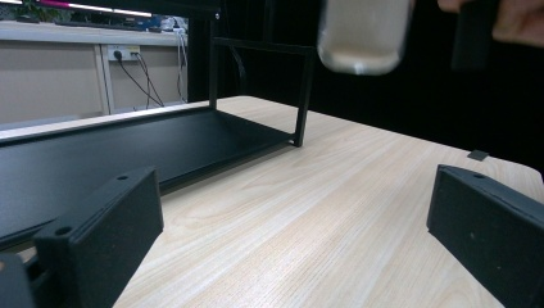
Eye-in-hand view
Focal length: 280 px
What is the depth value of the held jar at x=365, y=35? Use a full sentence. The held jar at x=365, y=35 sits 16.8 centimeters from the camera.
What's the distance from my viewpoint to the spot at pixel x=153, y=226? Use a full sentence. The spot at pixel x=153, y=226 lies at roughly 8.4 centimeters from the camera.
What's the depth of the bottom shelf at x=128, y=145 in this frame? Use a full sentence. Along the camera's viewing axis, the bottom shelf at x=128, y=145 is 32.5 centimeters out.
